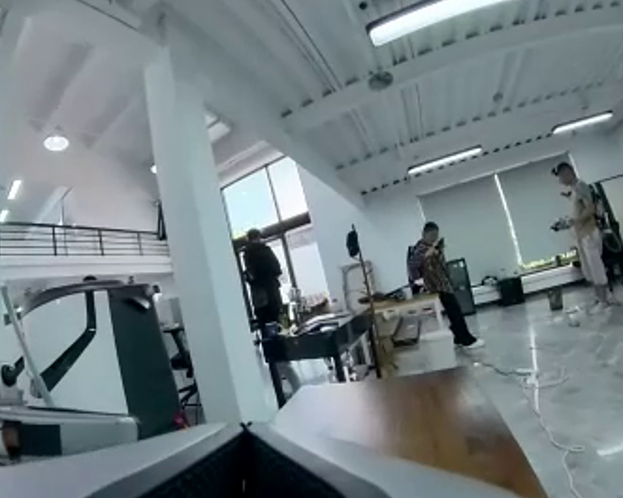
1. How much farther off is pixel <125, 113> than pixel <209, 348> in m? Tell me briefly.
3.21 m behind.
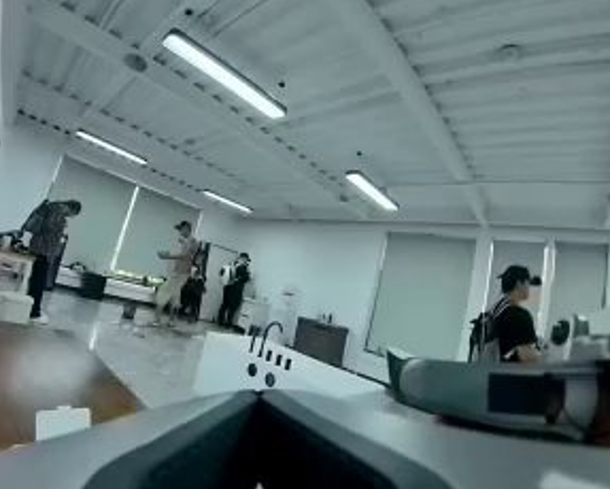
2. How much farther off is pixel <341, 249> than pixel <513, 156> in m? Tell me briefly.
2.27 m behind.
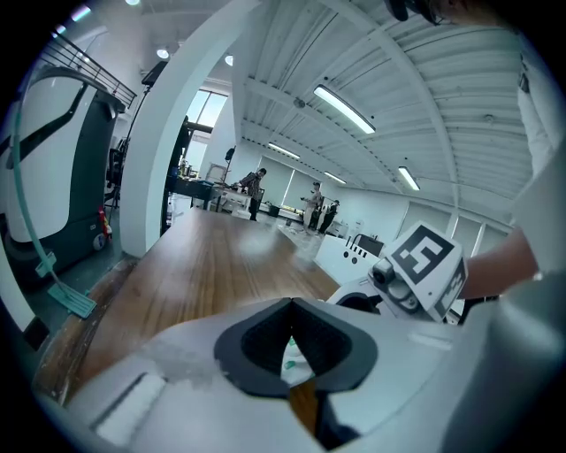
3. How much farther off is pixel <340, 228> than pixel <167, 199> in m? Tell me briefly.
3.99 m behind.
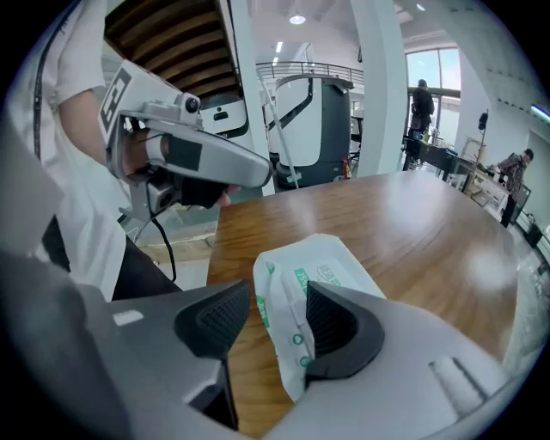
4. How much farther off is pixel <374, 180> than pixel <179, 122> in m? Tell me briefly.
0.30 m behind.
